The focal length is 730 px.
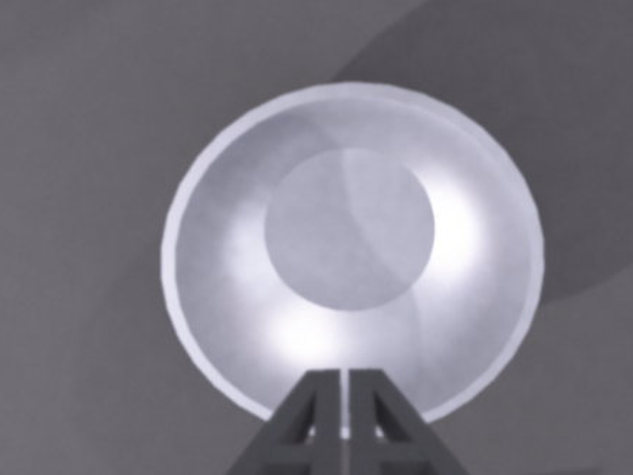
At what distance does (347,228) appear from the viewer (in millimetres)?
201

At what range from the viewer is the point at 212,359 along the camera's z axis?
18.5 cm

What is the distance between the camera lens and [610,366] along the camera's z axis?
0.719ft

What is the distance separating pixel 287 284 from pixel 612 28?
0.112 meters

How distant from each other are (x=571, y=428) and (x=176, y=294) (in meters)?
0.132

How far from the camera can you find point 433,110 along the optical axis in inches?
6.31

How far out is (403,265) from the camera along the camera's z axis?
0.205 m

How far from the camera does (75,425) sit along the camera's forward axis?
22.9 centimetres

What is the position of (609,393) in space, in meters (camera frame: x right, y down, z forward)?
(0.090, 0.048, 0.222)

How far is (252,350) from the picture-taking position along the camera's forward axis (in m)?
0.198

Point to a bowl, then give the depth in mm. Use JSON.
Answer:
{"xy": [353, 249], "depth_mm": 203}

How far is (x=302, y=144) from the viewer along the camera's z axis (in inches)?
7.48

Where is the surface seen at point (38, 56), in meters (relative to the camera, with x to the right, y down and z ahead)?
(-0.072, -0.047, 0.190)
